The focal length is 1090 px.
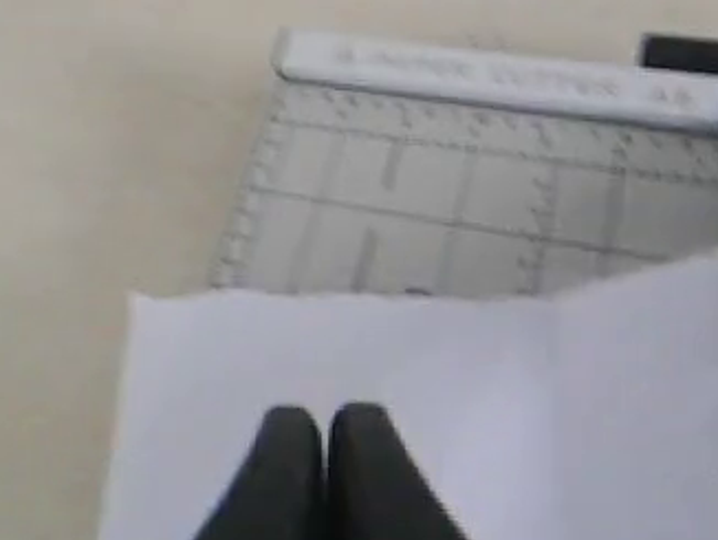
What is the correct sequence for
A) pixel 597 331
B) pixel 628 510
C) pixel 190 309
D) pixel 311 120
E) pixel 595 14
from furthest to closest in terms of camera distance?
pixel 595 14 → pixel 311 120 → pixel 190 309 → pixel 597 331 → pixel 628 510

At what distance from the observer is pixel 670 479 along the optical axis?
12.37 inches

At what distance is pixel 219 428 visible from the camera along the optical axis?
358 mm

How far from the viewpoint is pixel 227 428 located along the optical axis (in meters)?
0.36

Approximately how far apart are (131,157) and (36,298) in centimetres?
7.2

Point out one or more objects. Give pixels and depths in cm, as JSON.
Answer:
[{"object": "paper", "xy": [468, 415], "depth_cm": 34.2}]

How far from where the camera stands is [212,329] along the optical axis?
1.230 feet

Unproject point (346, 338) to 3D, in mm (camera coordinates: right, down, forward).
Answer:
(-4, 22, 362)

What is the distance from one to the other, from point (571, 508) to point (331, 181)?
141mm

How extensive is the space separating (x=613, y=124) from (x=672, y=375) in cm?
9.8

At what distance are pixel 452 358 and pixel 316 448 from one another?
0.25 metres

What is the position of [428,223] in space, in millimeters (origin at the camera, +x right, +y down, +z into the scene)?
(24, -16, 378)

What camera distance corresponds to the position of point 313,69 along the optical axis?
16.12 inches

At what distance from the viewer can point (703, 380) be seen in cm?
32.0

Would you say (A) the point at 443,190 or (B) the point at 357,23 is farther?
(B) the point at 357,23

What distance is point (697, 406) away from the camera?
0.32m

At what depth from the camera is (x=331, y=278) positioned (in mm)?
375

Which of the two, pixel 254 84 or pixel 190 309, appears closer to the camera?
pixel 190 309
